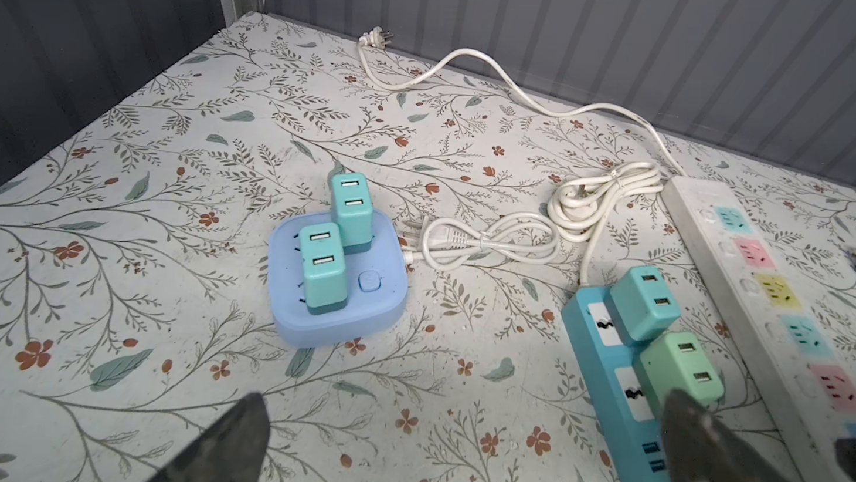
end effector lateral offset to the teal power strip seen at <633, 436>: 11 centimetres to the right
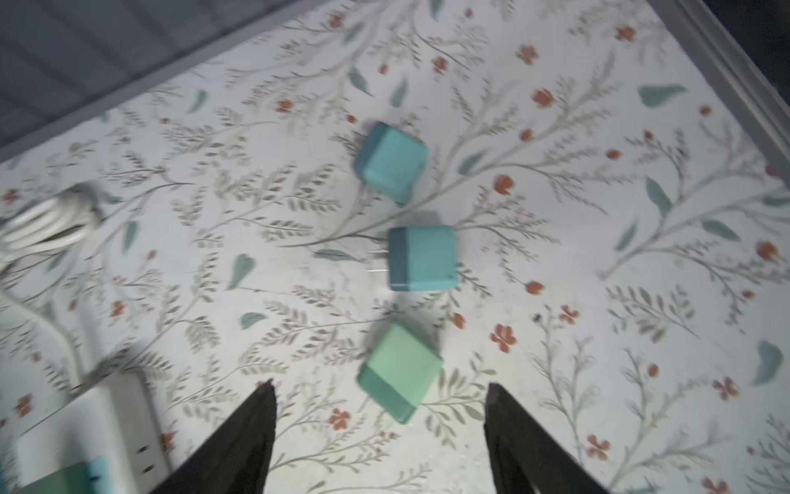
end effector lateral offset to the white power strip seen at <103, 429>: 19 centimetres to the left
